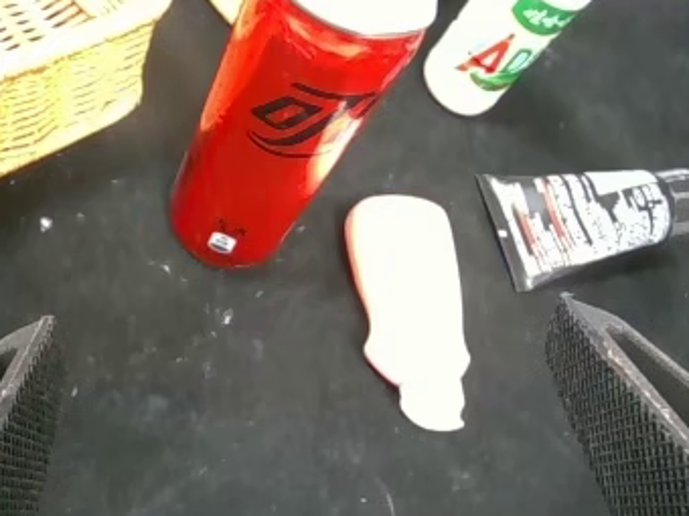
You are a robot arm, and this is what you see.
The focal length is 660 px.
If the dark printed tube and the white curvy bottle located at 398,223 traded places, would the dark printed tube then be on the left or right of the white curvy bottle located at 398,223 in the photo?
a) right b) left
b) left

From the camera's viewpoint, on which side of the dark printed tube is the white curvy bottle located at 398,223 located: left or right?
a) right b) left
b) left

